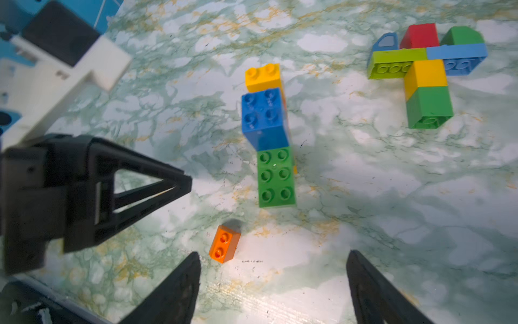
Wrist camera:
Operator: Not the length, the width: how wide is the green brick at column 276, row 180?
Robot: Close to 3.1 centimetres.
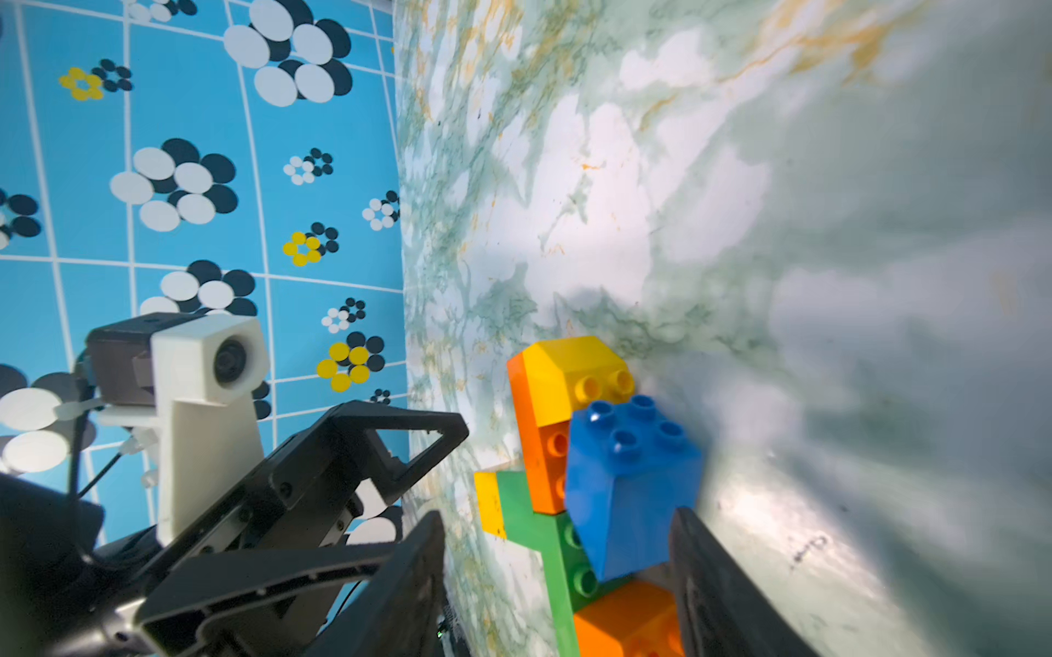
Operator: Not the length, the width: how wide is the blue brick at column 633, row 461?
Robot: Close to 4.6 centimetres.
